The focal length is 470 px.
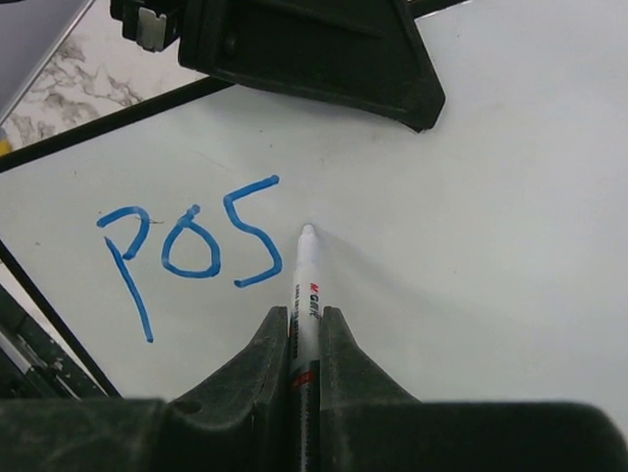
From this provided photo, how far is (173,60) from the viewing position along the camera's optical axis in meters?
0.47

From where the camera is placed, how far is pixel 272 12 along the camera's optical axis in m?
0.14

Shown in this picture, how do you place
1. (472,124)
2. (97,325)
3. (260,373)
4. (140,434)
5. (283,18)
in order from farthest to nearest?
(97,325)
(472,124)
(283,18)
(260,373)
(140,434)

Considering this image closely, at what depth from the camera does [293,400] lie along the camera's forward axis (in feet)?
0.26

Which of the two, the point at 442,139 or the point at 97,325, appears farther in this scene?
the point at 97,325

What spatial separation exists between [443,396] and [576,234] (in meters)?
0.10

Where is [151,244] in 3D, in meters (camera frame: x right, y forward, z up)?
(-0.068, 0.196, -0.004)

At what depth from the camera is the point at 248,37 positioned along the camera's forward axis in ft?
0.45

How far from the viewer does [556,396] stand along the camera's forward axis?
0.22 meters

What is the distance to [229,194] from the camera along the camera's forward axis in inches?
7.23

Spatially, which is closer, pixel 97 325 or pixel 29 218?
pixel 29 218

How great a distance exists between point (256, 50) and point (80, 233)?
0.361ft

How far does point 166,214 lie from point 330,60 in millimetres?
90

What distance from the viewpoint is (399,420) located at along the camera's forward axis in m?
0.03

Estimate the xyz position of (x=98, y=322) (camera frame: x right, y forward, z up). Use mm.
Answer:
(-100, 219, -40)

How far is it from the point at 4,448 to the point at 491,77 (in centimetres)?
16.5

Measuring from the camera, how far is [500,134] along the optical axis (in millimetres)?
167
